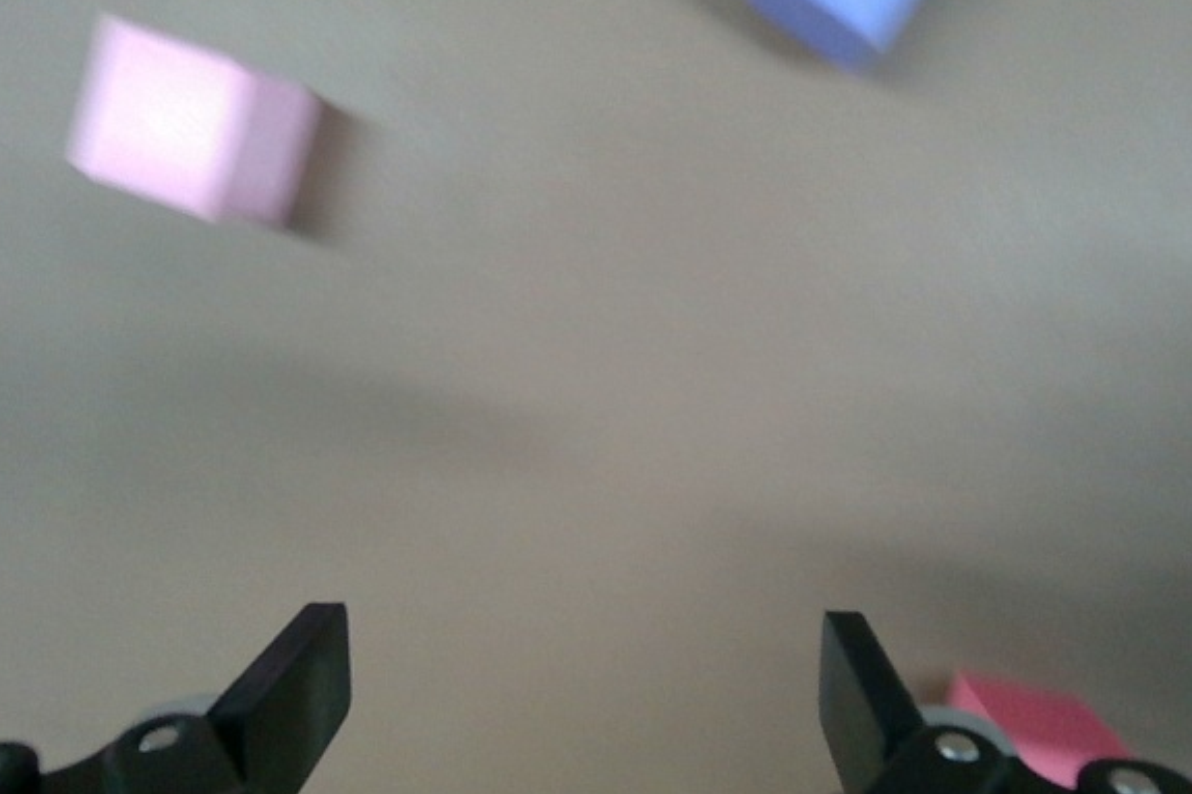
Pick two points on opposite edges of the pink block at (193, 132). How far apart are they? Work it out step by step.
Actual size ≈ 6.6 cm
Edges: (167, 207), (221, 54)
Size in the image = √((221 − 167)² + (207 − 54)²) = 162 px
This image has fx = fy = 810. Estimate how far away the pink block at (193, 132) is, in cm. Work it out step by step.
Distance = focal length × actual size / size in the image = 810 × 6.6 / 162 = 33.0 cm
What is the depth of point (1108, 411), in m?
0.373
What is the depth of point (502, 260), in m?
0.382
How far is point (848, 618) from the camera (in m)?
0.144
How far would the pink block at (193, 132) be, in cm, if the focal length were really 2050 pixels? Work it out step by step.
Distance = focal length × actual size / size in the image = 2050 × 6.6 / 162 = 83.5 cm
